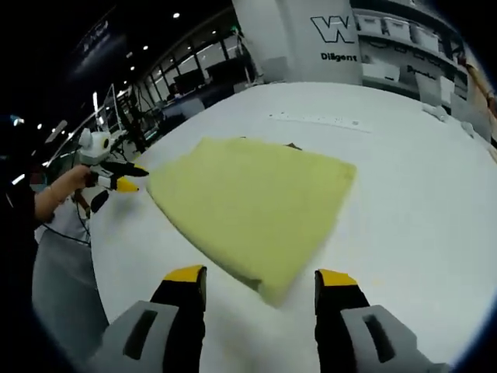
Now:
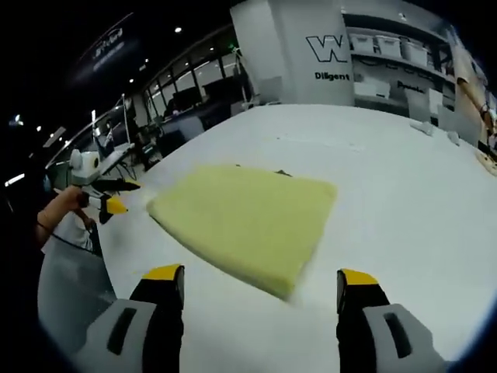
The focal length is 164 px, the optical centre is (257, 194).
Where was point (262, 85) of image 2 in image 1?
[265, 66]
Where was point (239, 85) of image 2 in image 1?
[242, 66]
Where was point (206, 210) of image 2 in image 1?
[181, 198]
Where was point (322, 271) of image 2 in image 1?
[300, 287]
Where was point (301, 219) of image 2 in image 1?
[283, 213]
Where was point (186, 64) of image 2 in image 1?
[189, 48]
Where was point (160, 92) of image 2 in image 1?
[163, 77]
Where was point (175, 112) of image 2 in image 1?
[177, 95]
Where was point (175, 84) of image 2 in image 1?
[178, 68]
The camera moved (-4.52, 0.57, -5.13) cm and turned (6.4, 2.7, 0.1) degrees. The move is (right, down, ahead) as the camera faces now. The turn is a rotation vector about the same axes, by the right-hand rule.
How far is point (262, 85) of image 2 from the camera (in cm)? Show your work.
Match in image 1: (265, 66)
Lens distortion: too large to triangulate
Estimated depth: about 198.2 cm
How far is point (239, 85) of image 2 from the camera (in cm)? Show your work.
Match in image 1: (242, 66)
Lens distortion: too large to triangulate
Estimated depth: about 220.6 cm
